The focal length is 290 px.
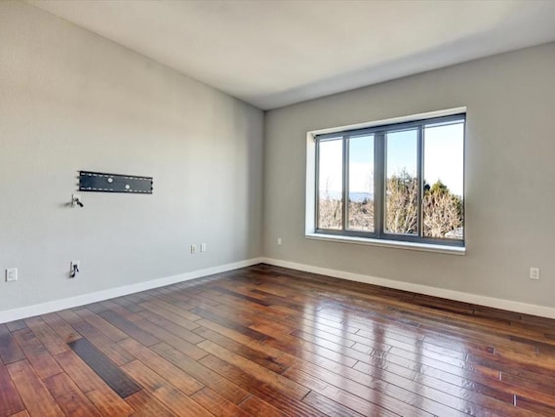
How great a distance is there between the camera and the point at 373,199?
13.9ft

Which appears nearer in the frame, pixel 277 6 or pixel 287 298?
pixel 277 6

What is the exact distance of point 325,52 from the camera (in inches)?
129

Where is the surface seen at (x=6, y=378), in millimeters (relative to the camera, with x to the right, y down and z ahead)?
(-1677, 1052, 1891)

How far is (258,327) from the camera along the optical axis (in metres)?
2.61

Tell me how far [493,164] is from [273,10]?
9.04 feet

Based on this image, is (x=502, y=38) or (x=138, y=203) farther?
(x=138, y=203)

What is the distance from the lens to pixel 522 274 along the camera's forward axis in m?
2.96

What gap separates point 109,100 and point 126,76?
362mm

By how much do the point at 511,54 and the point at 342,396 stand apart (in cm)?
370

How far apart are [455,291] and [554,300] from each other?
86cm

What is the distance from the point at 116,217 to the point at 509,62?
15.3ft

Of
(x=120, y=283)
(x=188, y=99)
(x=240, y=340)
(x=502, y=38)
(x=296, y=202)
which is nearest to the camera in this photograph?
(x=240, y=340)

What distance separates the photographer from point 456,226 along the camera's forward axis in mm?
3531

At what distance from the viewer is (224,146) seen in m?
4.71

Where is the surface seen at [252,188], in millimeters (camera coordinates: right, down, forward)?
(-441, -345, 5203)

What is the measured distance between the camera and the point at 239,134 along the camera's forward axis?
493cm

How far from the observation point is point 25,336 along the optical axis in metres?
2.46

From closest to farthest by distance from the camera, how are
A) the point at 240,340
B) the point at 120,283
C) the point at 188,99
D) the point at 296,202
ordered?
the point at 240,340 → the point at 120,283 → the point at 188,99 → the point at 296,202

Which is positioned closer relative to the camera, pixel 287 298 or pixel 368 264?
pixel 287 298

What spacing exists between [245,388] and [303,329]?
35.6 inches

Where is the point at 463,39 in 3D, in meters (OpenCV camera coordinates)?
(1.87, -1.69, 2.86)

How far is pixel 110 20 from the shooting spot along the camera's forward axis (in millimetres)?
2926
